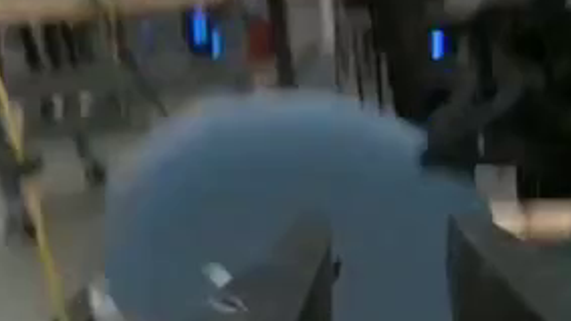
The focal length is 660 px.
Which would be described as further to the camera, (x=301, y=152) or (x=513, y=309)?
(x=301, y=152)

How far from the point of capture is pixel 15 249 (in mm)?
2908

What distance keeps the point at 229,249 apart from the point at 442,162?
0.604 ft

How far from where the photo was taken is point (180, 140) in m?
0.495

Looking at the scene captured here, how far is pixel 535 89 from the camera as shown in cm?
37.0

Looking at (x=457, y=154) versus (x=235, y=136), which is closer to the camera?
(x=457, y=154)

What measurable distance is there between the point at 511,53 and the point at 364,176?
130 millimetres

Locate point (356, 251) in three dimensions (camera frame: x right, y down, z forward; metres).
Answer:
(0.052, 0.065, 0.471)

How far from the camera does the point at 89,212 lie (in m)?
3.149

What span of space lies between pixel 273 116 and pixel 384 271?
13.7 cm

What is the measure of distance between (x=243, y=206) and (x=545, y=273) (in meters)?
0.412

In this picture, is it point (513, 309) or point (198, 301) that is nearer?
point (513, 309)

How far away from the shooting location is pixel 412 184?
0.451m

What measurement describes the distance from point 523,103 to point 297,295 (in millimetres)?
332

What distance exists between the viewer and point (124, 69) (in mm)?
2592

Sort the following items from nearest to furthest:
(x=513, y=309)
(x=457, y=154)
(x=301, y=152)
(x=513, y=309), (x=457, y=154), (x=301, y=152)

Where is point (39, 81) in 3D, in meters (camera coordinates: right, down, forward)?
(-0.977, -0.317, 2.681)

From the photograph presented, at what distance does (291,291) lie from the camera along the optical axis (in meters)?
0.075

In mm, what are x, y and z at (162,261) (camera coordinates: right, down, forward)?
(-91, 75, 503)

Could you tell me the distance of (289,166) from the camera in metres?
0.472

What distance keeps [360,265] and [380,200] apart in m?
0.051

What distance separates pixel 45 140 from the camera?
10.044ft

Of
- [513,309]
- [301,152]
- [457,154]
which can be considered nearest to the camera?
[513,309]
